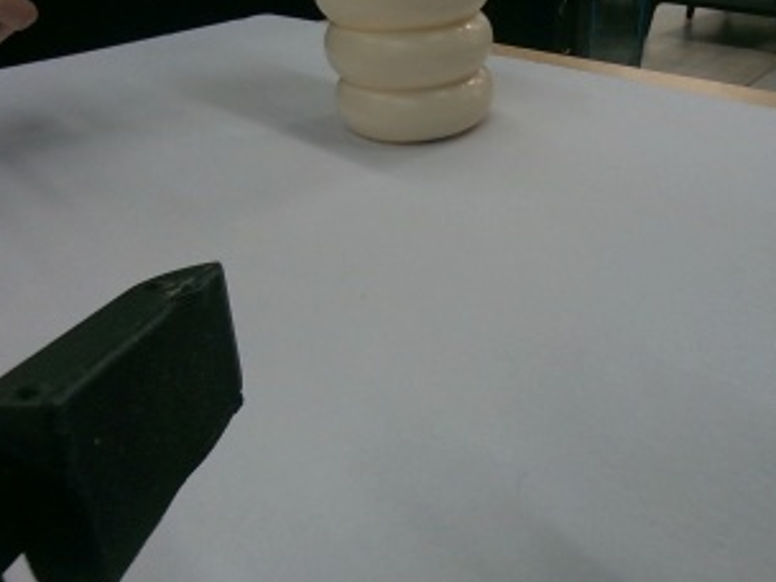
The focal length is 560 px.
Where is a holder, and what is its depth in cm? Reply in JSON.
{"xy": [412, 65], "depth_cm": 31.2}
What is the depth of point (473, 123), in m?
0.352
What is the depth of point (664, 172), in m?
0.301
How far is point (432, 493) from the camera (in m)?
0.151
